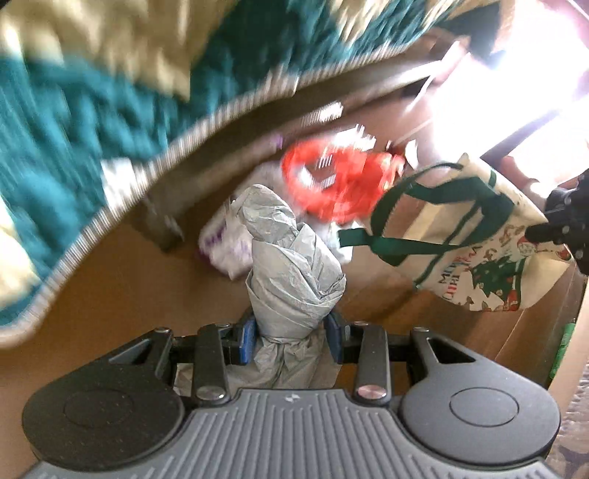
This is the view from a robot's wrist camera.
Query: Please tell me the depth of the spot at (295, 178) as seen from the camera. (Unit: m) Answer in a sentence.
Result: The z-distance from the camera to the spot at (295, 178) is 0.302 meters.
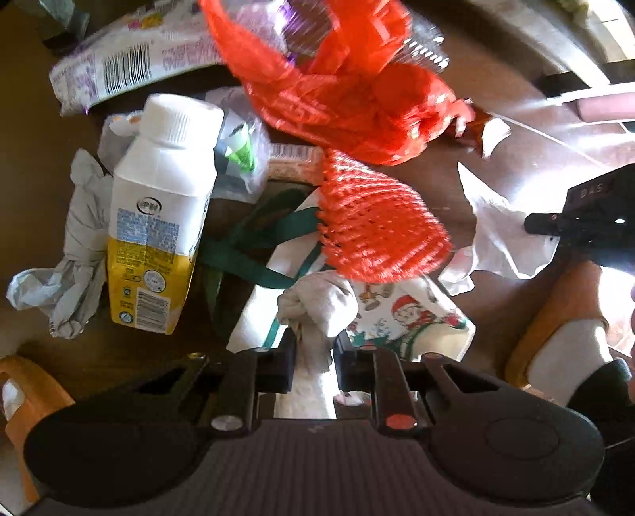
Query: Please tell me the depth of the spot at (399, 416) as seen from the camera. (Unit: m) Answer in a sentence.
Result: The z-distance from the camera to the spot at (399, 416) is 0.063 meters.
